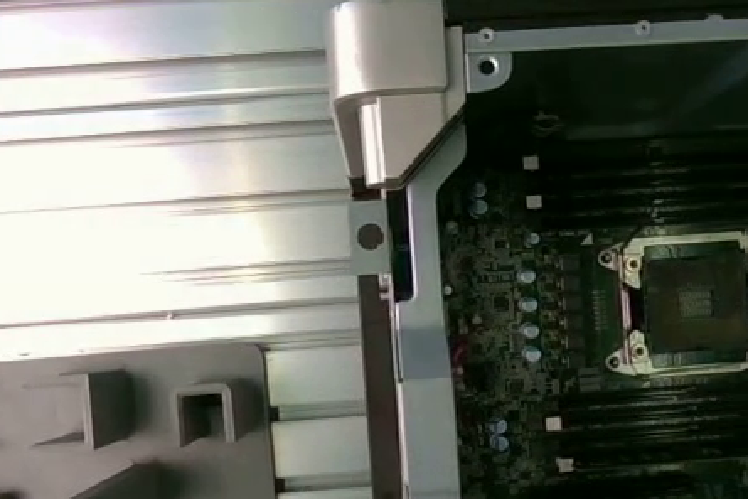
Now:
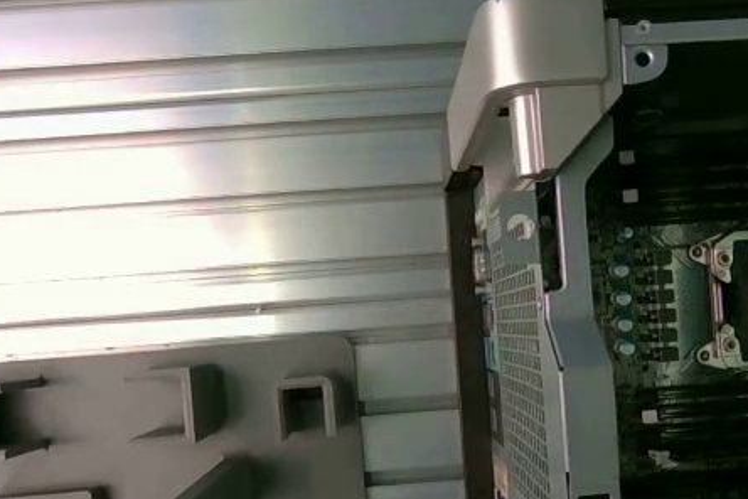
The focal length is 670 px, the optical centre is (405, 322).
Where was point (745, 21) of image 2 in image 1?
[590, 28]
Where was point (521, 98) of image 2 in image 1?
[367, 107]
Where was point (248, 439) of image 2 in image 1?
[157, 445]
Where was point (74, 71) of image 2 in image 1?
out of view
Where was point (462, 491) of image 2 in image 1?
[371, 498]
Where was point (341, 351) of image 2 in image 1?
[251, 357]
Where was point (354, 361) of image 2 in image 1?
[264, 368]
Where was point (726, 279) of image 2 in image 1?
[636, 284]
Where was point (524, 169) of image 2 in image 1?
[372, 178]
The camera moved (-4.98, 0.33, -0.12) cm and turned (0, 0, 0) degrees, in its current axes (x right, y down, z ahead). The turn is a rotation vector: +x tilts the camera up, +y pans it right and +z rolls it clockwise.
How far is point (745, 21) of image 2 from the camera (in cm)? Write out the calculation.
Match in image 1: (590, 28)
Lens distortion: small
Without the rotation = (590, 28) rotated by (0, 0, 0) degrees = (590, 28)
Shift in x = 590 - 745 = -155 px
Pixels from centre = 590 - 405 = 185 px
Depth = (focal length * move right - pixels from centre * move ahead) / shift = (670 * (-4.98) - 185 * (-0.12)) / (-155) = (-3336.6 - (-22.2)) / (-155) = -3314.4 / (-155) = 21.4 cm
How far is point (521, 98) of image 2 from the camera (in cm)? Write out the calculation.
Match in image 1: (367, 107)
Lens distortion: small
Without the rotation = (367, 107) rotated by (0, 0, 0) degrees = (367, 107)
Shift in x = 367 - 521 = -154 px
Pixels from centre = 367 - 405 = -38 px
Depth = (focal length * move right - pixels from centre * move ahead) / shift = (670 * (-4.98) - (-38) * (-0.12)) / (-154) = (-3336.6 - 4.56) / (-154) = -3341.16 / (-154) = 21.7 cm
